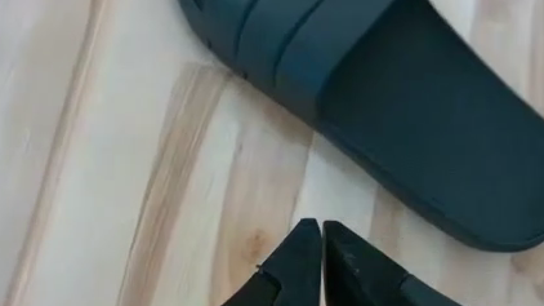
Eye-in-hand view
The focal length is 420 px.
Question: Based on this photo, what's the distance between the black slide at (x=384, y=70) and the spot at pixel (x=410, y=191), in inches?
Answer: 2.8

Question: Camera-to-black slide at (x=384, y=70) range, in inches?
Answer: 9.3

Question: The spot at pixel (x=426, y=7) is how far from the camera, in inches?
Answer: 9.6

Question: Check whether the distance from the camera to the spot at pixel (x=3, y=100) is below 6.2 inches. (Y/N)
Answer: N

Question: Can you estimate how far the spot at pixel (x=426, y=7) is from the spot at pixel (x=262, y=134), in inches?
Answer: 4.8

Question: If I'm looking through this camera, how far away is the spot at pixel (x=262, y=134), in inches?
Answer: 10.0

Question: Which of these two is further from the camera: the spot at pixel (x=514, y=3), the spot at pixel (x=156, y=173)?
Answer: spot at pixel (x=514, y=3)

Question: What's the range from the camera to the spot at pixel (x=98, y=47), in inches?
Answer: 9.9

